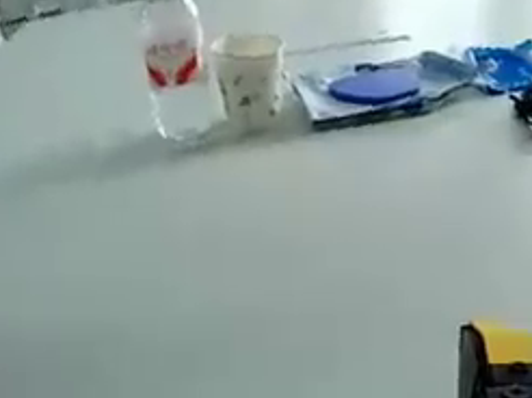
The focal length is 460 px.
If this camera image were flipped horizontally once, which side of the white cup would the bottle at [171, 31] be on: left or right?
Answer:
right
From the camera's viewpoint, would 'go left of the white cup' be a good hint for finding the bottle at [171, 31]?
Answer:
yes
